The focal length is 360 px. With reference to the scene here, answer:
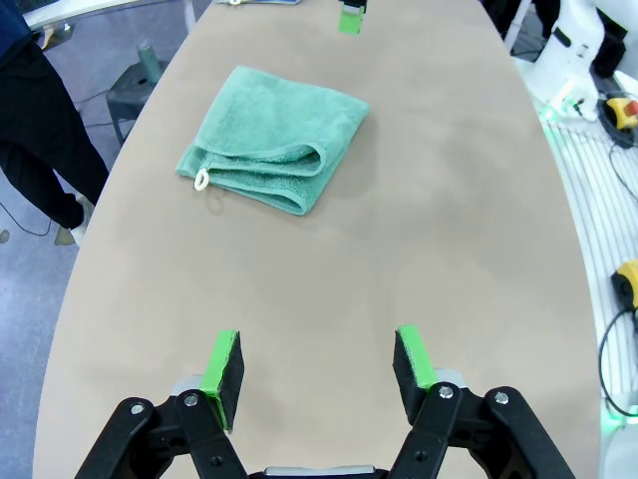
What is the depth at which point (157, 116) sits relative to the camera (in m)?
0.448

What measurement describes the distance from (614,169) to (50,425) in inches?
43.53

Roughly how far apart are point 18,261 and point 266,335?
1.665 metres

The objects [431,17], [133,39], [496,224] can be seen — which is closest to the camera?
[496,224]

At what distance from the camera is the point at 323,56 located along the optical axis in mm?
510

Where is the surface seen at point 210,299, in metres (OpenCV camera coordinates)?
(-0.102, 0.051, 0.334)

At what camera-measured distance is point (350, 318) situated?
33.0 centimetres

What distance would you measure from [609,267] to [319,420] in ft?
1.964

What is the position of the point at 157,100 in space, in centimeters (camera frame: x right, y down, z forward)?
(-23.5, -21.3, 46.5)

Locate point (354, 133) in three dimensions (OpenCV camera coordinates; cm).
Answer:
(4.4, -13.5, 41.7)

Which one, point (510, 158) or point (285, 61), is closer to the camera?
point (510, 158)

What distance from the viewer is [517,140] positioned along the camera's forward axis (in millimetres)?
446

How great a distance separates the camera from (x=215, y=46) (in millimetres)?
525

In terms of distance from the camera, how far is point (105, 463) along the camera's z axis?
0.067 meters

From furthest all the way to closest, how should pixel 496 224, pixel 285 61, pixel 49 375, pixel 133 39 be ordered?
pixel 133 39 > pixel 285 61 > pixel 496 224 > pixel 49 375

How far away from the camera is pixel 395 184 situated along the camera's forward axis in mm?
400

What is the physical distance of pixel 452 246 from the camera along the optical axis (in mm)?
366

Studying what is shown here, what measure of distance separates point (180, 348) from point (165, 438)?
24.1 centimetres

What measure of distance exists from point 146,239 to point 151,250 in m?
0.017

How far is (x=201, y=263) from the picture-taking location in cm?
35.0

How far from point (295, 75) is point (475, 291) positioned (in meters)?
0.378

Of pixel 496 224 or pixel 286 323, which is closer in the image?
pixel 286 323

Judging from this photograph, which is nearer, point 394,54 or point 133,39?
point 394,54
